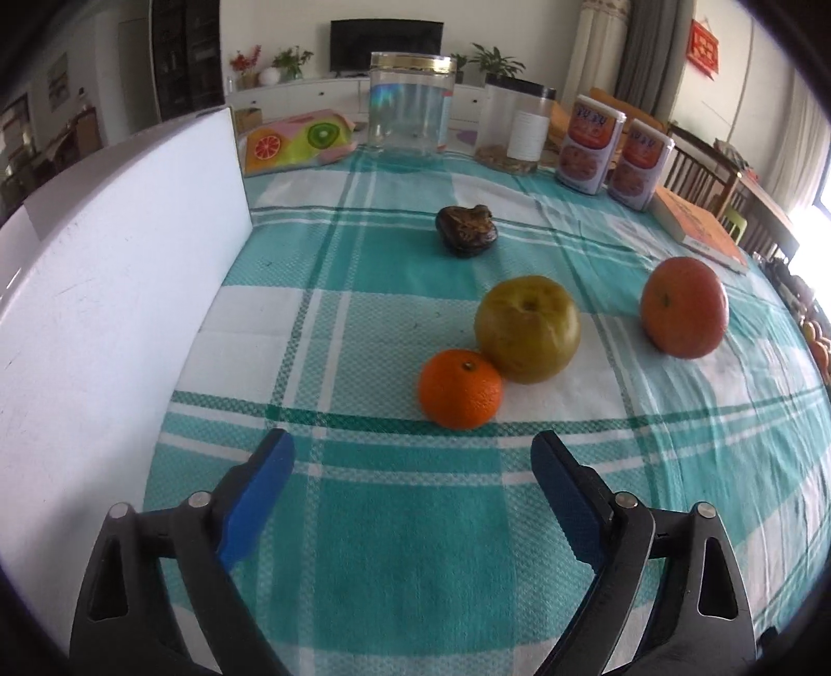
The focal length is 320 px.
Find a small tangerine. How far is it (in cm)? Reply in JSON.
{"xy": [461, 389], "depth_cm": 12.1}
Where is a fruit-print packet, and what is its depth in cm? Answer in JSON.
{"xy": [295, 140], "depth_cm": 26.8}
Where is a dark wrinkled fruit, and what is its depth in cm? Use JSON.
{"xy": [466, 230], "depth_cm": 19.6}
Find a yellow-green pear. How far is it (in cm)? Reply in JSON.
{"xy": [527, 328], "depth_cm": 12.1}
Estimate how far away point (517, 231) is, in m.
0.237
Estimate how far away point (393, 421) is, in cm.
13.4
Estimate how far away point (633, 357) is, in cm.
16.7
